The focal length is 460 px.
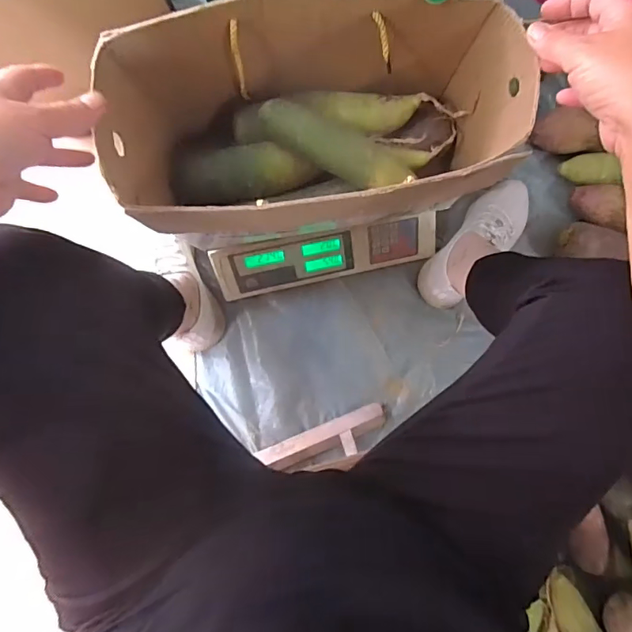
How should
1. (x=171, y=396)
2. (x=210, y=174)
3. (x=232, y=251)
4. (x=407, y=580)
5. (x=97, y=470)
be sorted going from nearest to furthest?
(x=407, y=580), (x=97, y=470), (x=171, y=396), (x=210, y=174), (x=232, y=251)

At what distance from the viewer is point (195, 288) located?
2.195 ft

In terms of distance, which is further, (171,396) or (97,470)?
(171,396)

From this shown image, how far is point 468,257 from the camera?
2.022ft

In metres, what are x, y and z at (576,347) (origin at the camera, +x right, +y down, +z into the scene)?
(0.212, 0.025, 0.360)

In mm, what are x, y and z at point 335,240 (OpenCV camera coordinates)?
(32, -116, 687)

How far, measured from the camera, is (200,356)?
0.759m

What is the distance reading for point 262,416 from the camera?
2.483ft

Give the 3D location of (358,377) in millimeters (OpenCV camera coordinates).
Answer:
(73, 95, 759)

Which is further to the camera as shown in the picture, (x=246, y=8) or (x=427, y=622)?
(x=246, y=8)

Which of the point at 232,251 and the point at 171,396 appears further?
the point at 232,251

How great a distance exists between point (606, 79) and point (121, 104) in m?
0.389

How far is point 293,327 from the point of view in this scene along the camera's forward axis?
0.755 m

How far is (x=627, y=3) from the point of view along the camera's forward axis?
252 mm

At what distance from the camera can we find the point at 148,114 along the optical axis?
0.453 metres

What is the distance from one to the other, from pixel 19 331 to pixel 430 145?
17.53 inches

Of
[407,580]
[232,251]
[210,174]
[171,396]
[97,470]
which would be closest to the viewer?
[407,580]

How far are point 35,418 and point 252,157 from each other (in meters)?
0.332

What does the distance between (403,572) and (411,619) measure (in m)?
0.060

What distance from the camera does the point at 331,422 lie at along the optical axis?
743 millimetres

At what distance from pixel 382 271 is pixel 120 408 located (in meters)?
0.469

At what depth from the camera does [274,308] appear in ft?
2.453

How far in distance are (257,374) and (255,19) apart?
503 mm
